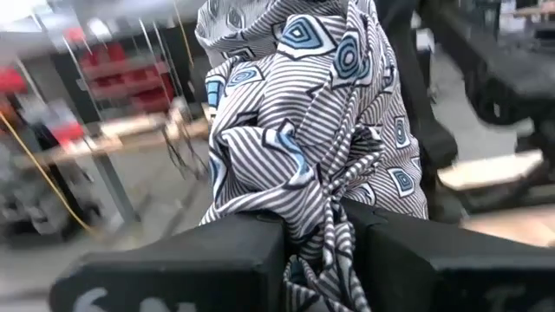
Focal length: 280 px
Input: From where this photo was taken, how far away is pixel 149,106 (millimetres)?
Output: 3945 mm.
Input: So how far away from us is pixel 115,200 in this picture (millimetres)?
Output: 2312 mm.
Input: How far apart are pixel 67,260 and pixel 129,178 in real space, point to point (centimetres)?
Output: 135.8 cm.
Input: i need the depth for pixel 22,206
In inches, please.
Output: 82.2 in.
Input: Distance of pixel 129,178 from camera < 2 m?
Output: Nope.
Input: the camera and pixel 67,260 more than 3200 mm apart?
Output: Nope.
